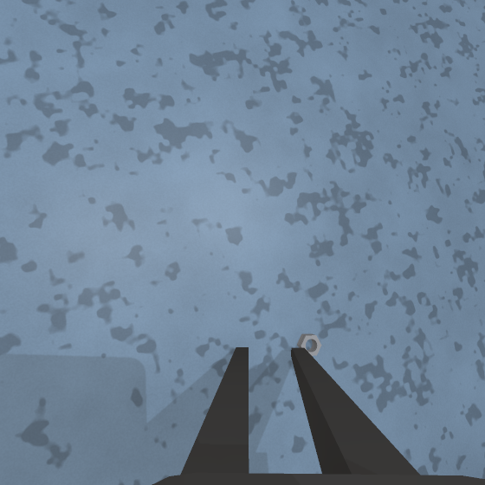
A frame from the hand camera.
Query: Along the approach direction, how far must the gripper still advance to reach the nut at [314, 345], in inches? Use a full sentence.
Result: To be level with the nut at [314, 345], the gripper must still advance 0.3 inches.
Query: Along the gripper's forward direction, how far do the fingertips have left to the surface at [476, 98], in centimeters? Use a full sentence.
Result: Moving straight along its axis, the tool tip reaches the level of the surface at [476, 98] after 7.6 centimeters.
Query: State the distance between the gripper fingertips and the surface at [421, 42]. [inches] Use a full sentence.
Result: The gap between the jaw tips and the surface at [421, 42] is about 8.8 inches.
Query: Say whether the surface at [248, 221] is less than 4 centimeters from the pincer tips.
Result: no
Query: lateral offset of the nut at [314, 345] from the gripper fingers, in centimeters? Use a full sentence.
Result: The sideways correction needed to align the end effector with the nut at [314, 345] is 2.3 centimeters right.
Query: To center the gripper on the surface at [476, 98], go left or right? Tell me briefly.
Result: Measured against the claw, the surface at [476, 98] lies right.
